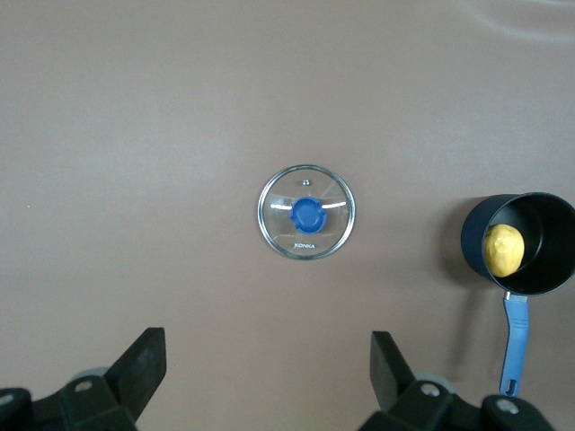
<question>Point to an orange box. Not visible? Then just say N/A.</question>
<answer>N/A</answer>
